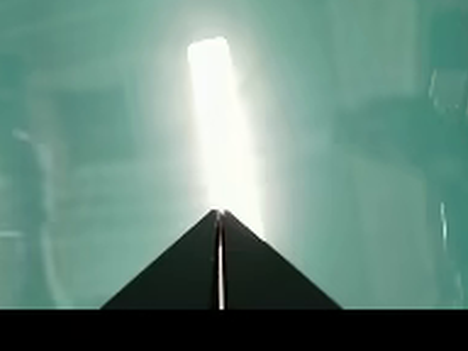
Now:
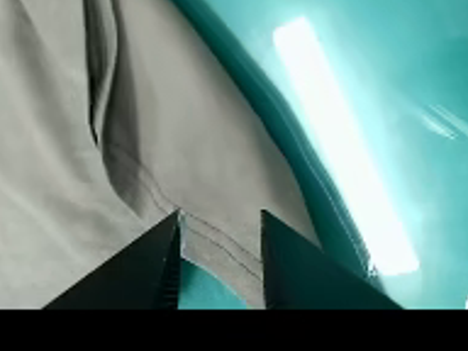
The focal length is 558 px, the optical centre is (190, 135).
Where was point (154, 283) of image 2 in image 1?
on the gripper
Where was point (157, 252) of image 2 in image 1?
on the gripper
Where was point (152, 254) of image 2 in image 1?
on the gripper
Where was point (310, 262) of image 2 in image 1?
on the gripper
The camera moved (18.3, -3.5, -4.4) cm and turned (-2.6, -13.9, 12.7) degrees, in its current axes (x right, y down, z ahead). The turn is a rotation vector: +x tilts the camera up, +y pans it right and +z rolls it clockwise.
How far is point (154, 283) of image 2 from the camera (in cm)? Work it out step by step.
In image 1: it moves with the camera, so can't triangulate
Estimated depth ~ 12.6 cm
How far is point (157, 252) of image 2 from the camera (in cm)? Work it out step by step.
In image 1: it moves with the camera, so can't triangulate
Estimated depth ~ 13.5 cm
